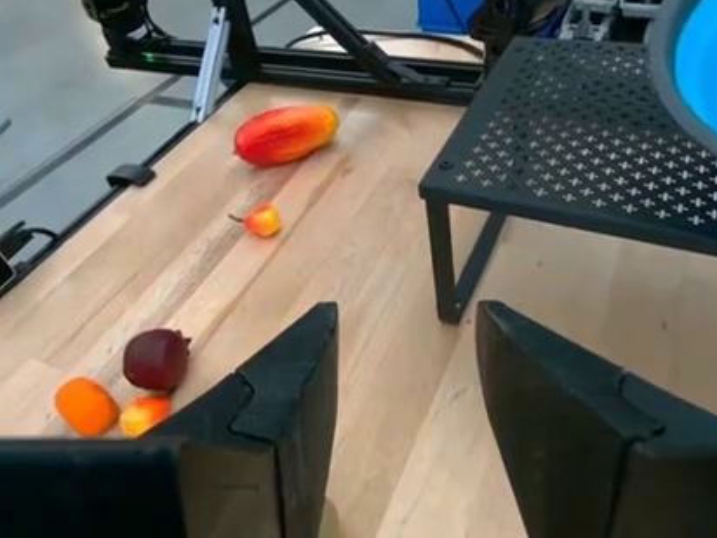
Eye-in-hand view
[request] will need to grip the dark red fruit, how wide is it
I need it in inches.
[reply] ~1.8 in.
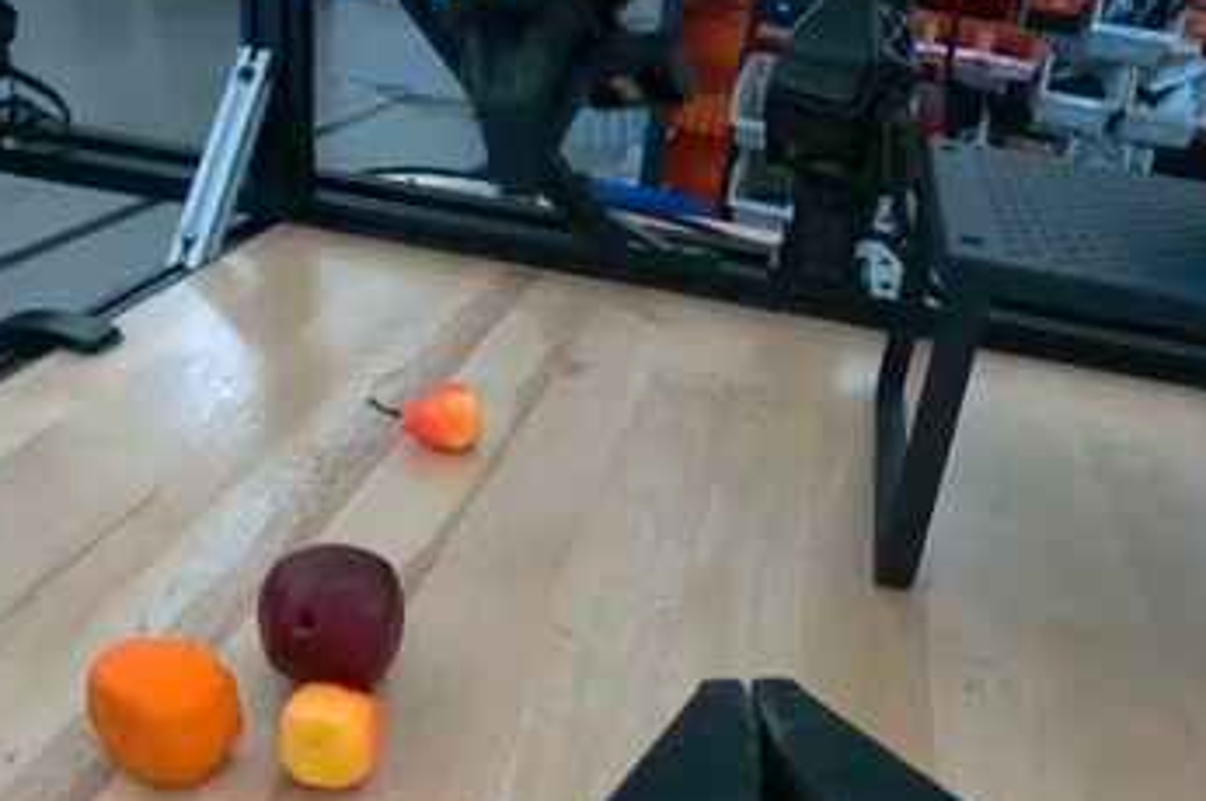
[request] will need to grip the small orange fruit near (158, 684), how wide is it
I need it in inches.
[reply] ~1.6 in.
